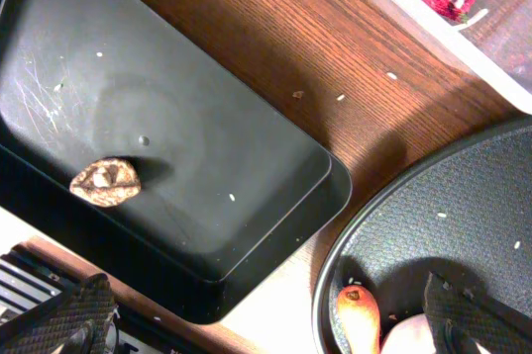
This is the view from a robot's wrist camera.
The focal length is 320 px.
To face the shallow black tray near <97, 80> head-on, the hand should translate 5 inches left and 1 inch up.
The shallow black tray near <97, 80> lies ahead of the gripper tips, along the gripper axis, by 6 inches.
